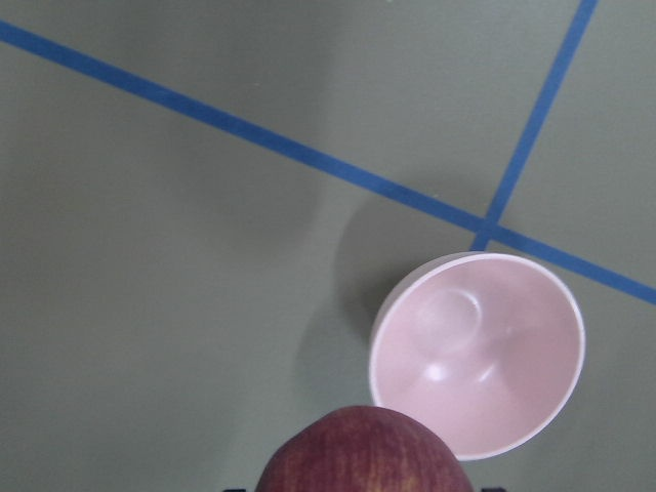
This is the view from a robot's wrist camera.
Query: In this image, is the spot at (535, 166) over 0.5m away from the camera? Reply YES or NO.
Result: NO
Query: Compute the depth of the spot at (528, 267) in camera coordinates. In meters, please. Leave out the unit.
Result: 0.259
Query: So how far away from us is the spot at (290, 410) in this picture in meters? Leave out the unit.
Result: 0.319
Query: I want to know how far the spot at (476, 78) is from the camera. In meters, please. Leave out the unit.
Result: 0.281
Query: what is distance of the spot at (83, 58) to the camera
In meters, please. Leave out the unit.
Result: 0.258
